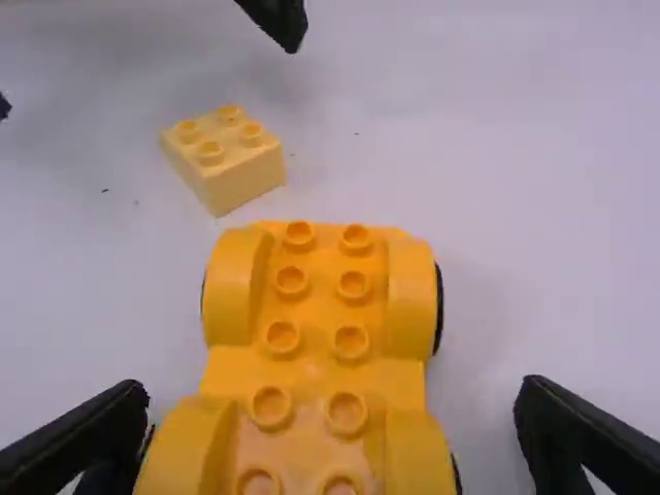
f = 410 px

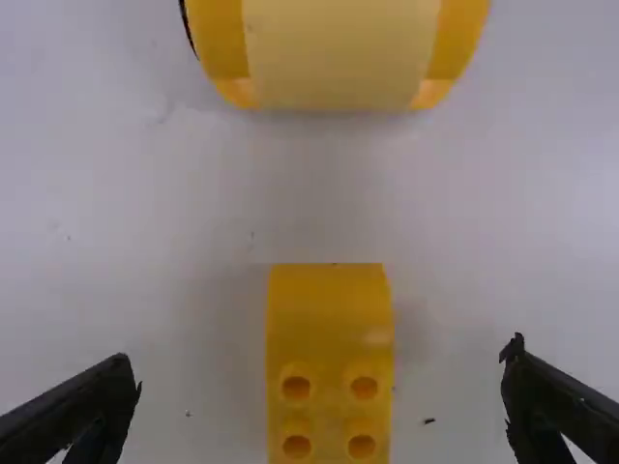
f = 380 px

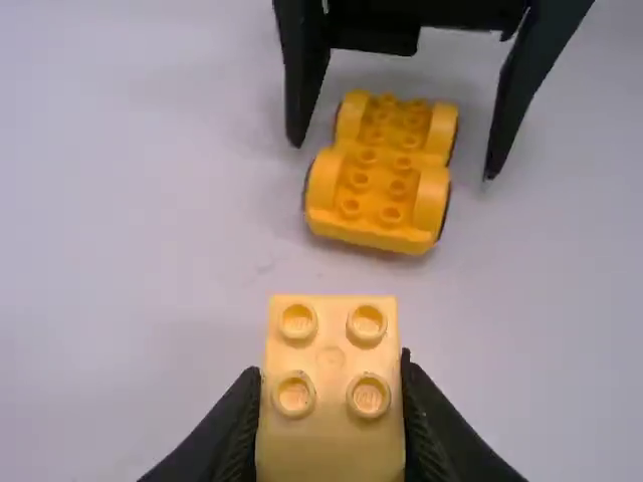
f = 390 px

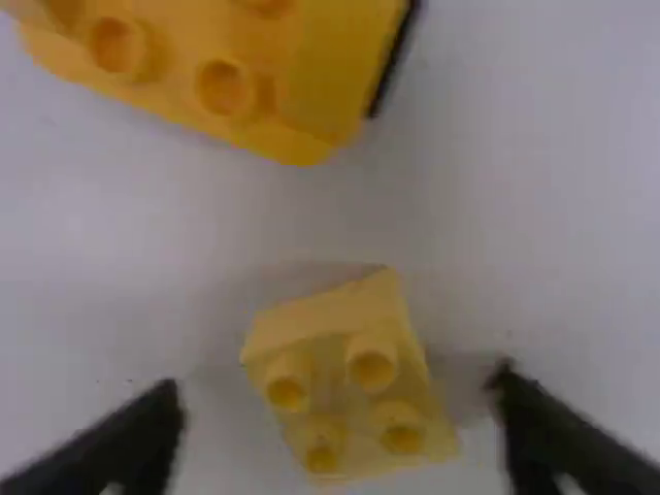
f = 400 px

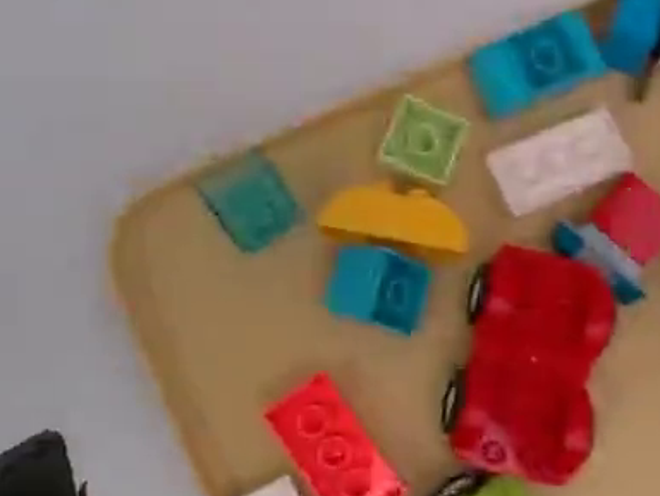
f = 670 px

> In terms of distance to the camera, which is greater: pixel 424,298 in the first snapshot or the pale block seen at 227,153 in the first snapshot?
The pale block seen at 227,153 in the first snapshot
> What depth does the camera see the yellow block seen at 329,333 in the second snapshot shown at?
0.083 m
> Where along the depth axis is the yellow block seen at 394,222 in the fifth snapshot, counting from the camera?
0.285 m
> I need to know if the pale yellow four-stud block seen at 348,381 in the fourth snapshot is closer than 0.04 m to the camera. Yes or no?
No
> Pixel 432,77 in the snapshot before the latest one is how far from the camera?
0.073 m
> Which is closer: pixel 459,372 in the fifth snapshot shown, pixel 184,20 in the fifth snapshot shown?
Pixel 459,372 in the fifth snapshot shown
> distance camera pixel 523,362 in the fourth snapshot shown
0.093 m
